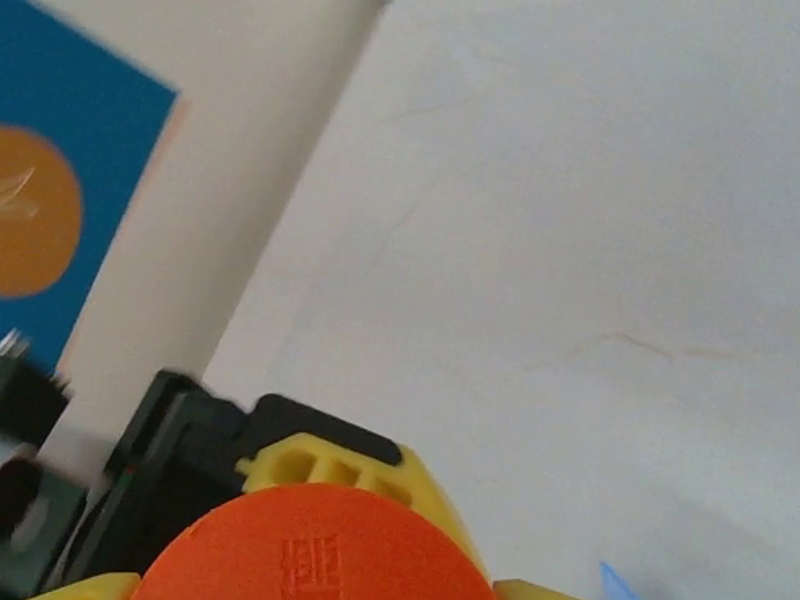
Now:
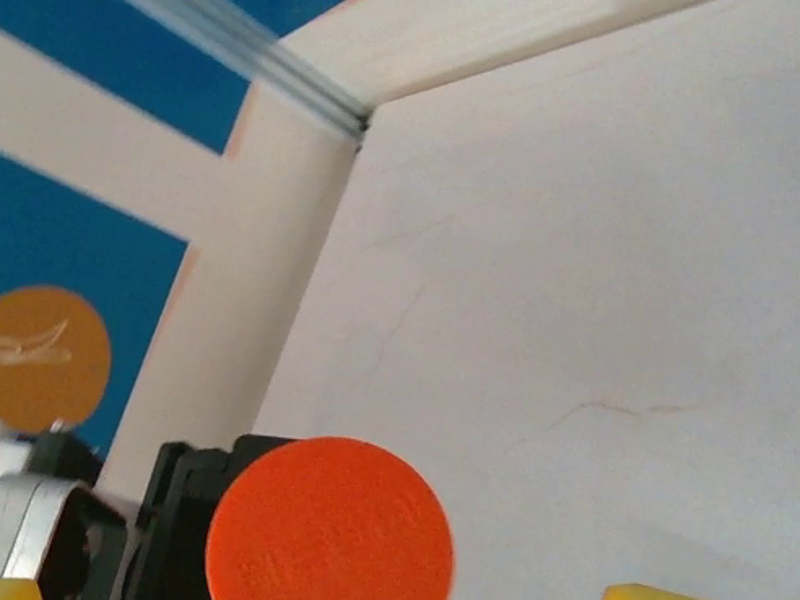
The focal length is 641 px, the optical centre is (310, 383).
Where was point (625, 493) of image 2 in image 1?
[639, 443]
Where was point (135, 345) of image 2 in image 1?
[111, 206]
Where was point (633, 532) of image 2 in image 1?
[641, 488]
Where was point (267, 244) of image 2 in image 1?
[269, 105]
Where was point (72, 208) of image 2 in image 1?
[43, 33]
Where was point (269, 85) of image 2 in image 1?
out of view
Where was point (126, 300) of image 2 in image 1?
[102, 152]
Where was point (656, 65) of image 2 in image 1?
out of view
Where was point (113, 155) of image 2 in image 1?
out of view
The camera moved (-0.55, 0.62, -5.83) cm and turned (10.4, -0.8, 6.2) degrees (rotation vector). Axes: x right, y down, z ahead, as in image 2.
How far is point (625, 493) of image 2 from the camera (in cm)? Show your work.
Same point in image 1: (639, 443)
Lens distortion: small
Corrected for the turn = (639, 443) rotated by (-10.4, 0.8, -6.2) degrees = (671, 526)
Shift in x = 671 − 625 = 46 px
Pixels from centre = 671 − 310 = 361 px
Depth = (focal length × move right − pixels from centre × move ahead) ÷ shift = (641 × (-0.55) − 361 × (-5.83)) ÷ 46 = (-352.55 − (-2104.63)) ÷ 46 = 1752.08 ÷ 46 = 38.1 cm
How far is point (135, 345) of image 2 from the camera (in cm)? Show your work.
Same point in image 1: (111, 206)
Lens distortion: small
Corrected for the turn = (111, 206) rotated by (-10.4, 0.8, -6.2) degrees = (115, 348)
Shift in x = 115 − 135 = -20 px
Pixels from centre = 115 − 310 = -195 px
Depth = (focal length × move right − pixels from centre × move ahead) ÷ shift = (641 × (-0.55) − (-195) × (-5.83)) ÷ (-20) = (-352.55 − 1136.85) ÷ (-20) = -1489.4 ÷ (-20) = 74.5 cm
